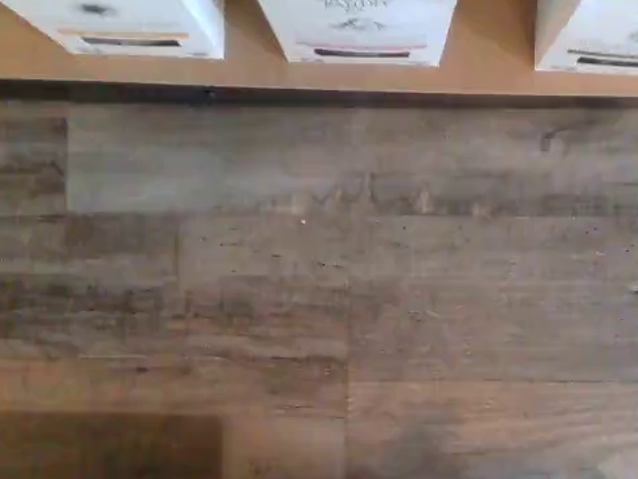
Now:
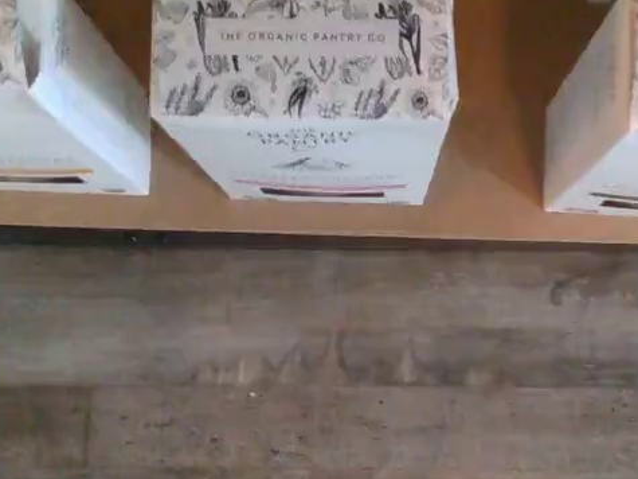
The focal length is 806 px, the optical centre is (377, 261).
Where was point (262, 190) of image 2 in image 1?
[316, 51]
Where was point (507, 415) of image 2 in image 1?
[502, 237]
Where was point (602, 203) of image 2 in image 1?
[578, 61]
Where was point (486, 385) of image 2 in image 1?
[487, 215]
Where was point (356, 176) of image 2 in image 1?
[389, 37]
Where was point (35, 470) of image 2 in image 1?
[138, 278]
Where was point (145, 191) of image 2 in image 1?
[221, 55]
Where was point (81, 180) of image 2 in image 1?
[178, 44]
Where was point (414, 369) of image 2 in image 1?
[430, 203]
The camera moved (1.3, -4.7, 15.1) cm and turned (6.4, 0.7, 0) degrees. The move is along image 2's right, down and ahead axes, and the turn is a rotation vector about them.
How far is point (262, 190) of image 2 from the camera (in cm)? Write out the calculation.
Same point in image 1: (316, 51)
Lens distortion: small
Without the rotation = (316, 51) rotated by (-6.4, -0.7, 0) degrees = (308, 145)
Parallax in x = 308 - 262 = 46 px
Pixels from centre = 308 - 377 = -69 px
Depth = (focal length × move right - pixels from centre × move ahead) / parallax = (806 × 1.3 - (-69) × 15.1) / 46 = (1047.8 - (-1041.9)) / 46 = 2089.7 / 46 = 45.4 cm
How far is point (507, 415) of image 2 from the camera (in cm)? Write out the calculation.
Same point in image 1: (502, 237)
Lens distortion: small
Without the rotation = (502, 237) rotated by (-6.4, -0.7, 0) degrees = (492, 327)
Parallax in y = 327 - 415 = -88 px
Pixels from centre = 327 - 261 = 66 px
Depth = (focal length × move down - pixels from centre × move ahead) / parallax = (806 × (-4.7) - 66 × 15.1) / (-88) = (-3788.2 - 996.6) / (-88) = -4784.8 / (-88) = 54.4 cm
